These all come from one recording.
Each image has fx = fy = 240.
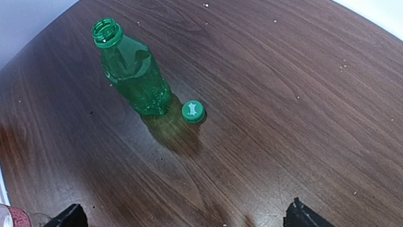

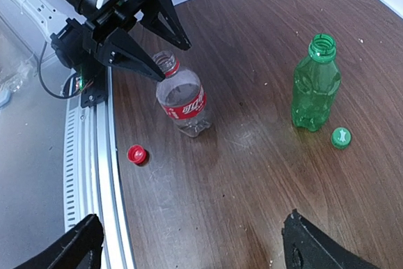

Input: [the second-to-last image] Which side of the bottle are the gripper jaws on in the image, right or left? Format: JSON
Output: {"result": "right"}
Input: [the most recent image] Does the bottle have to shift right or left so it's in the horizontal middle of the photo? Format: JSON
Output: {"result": "left"}
